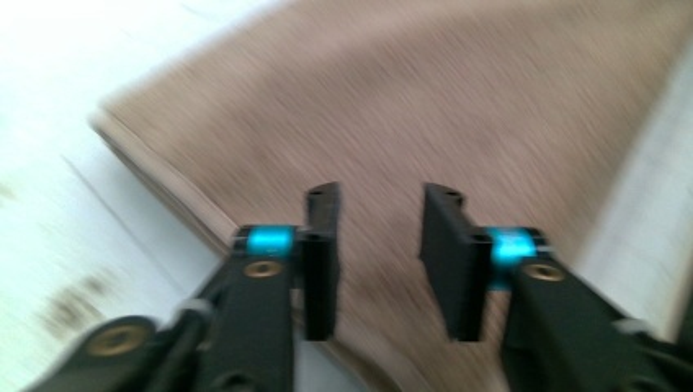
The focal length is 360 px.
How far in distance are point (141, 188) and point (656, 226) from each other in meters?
0.232

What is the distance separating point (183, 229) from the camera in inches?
5.82

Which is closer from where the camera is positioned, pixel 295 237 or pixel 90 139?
pixel 295 237

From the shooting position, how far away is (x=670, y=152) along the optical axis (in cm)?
18.3

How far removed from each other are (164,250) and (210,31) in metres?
0.150

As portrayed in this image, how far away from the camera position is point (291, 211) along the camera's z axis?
135mm

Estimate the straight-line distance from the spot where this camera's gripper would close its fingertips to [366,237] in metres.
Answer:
0.016

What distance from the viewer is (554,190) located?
6.18 inches

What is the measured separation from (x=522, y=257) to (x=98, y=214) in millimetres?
162

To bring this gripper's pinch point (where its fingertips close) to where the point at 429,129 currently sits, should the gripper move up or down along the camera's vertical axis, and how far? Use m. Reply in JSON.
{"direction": "up", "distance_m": 0.039}

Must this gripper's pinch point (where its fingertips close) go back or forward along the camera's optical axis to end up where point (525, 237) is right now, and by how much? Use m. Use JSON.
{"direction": "back", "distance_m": 0.035}

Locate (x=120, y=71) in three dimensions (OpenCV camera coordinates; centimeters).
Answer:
(-12.9, -7.1, 20.0)

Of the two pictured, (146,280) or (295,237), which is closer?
(295,237)

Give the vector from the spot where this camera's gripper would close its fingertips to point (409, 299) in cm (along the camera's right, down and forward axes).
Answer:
(1.1, 2.6, 0.0)

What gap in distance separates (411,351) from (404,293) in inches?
0.71

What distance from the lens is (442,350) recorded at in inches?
4.14

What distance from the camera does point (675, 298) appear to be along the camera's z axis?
0.141m

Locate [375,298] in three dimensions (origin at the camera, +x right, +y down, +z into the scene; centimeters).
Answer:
(0.9, 3.3, 11.4)

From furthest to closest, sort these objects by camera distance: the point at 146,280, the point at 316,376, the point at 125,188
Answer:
1. the point at 125,188
2. the point at 146,280
3. the point at 316,376

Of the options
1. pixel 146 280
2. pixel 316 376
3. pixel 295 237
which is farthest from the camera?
pixel 146 280

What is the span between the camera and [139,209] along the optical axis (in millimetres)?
152

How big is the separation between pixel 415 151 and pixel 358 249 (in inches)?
2.48

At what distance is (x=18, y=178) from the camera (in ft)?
0.521

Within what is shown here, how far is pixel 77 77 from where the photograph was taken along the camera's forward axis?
0.643 ft

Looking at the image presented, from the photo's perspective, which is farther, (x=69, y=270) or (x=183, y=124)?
(x=183, y=124)

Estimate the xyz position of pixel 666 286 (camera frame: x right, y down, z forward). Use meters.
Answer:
(0.130, 0.037, 0.143)

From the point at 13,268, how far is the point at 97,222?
0.031 meters
